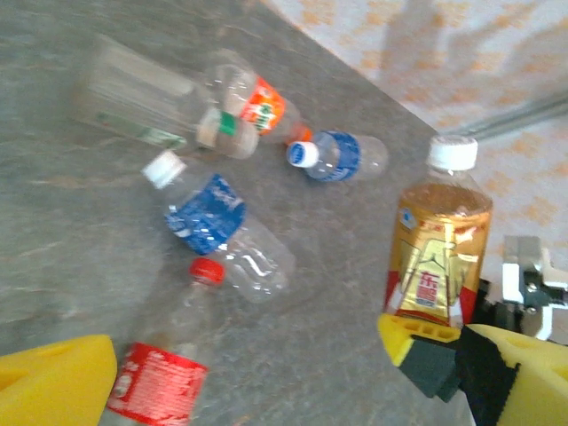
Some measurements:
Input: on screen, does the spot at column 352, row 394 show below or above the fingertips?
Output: below
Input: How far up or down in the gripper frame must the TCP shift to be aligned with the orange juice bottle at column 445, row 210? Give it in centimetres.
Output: down by 3 centimeters
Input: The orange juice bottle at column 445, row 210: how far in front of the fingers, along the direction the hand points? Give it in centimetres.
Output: 15 centimeters
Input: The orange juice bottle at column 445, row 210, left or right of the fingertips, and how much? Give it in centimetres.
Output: right by 11 centimeters
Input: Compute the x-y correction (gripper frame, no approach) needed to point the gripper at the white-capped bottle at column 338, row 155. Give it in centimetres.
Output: right by 6 centimeters, down by 5 centimeters
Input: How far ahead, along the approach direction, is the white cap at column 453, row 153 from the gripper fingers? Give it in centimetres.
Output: 16 centimeters
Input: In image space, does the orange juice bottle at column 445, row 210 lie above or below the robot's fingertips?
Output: above
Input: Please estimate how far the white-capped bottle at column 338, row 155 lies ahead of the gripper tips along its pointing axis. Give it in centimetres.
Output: 34 centimeters
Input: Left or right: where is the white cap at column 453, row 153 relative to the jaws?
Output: right
